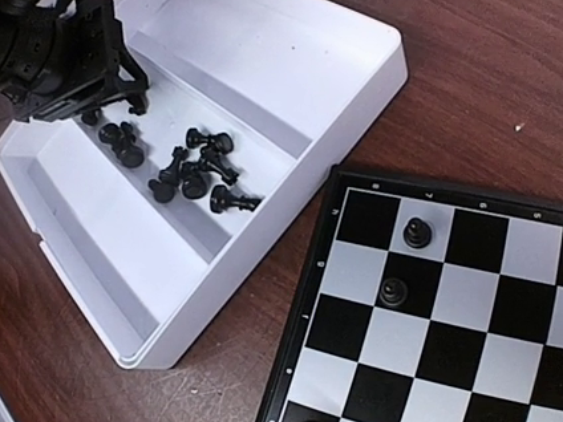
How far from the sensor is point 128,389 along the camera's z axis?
29.1 centimetres

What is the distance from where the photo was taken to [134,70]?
1.157ft

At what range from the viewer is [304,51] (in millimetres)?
326

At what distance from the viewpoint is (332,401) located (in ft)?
0.746

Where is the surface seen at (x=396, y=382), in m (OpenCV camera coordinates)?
(0.060, 0.089, 0.219)

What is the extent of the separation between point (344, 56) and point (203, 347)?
0.225 meters

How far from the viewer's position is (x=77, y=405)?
0.301 metres

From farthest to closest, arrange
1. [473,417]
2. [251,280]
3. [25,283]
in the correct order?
[25,283], [251,280], [473,417]

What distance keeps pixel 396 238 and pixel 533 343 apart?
0.312 feet

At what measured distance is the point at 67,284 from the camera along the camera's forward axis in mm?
285

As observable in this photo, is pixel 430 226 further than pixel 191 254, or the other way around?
pixel 191 254

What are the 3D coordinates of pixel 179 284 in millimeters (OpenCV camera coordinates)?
(-69, 50, 299)

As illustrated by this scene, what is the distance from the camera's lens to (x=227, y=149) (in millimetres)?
313

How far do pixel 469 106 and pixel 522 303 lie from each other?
13.1 cm

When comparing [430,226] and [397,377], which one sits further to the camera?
[430,226]

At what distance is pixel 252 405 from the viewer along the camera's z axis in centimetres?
25.8

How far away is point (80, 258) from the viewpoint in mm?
336

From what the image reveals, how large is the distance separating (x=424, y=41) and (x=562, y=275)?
0.186m

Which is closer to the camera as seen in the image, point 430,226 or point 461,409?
point 461,409

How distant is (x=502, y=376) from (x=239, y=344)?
0.157 m

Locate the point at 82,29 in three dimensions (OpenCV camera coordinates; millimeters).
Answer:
(-137, -126, 275)

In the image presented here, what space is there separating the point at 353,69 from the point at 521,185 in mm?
139

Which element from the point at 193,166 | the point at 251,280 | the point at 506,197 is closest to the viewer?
the point at 506,197
